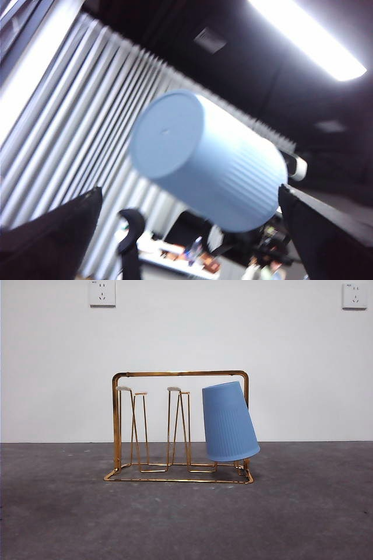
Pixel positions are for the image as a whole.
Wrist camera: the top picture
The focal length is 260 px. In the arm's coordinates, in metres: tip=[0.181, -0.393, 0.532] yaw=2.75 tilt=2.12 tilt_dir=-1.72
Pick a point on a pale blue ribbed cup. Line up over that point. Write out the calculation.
Pale blue ribbed cup: pixel (199, 163)
Where the gripper would land: (190, 193)
Error right in the image: about -0.001 m
Error up in the image: about 0.003 m
Image right, in the arm's axes = (cos(yaw), sin(yaw)) = (cos(2.75), sin(2.75)) = (-0.924, 0.382)
Image up, in the arm's axes = (-sin(yaw), cos(yaw)) = (-0.382, -0.924)
Move = error right * image right + error up * image up = -0.001 * (-0.924, 0.382) + 0.003 * (-0.382, -0.924) = (0.000, -0.003) m
New position = tip + move = (0.181, -0.393) + (0.000, -0.003) = (0.181, -0.396) m
Length of the move = sqrt(0.000^2 + (-0.003)^2) = 0.003 m
Lined up before moving (within 0.02 m)? 0.003 < 0.02, so yes
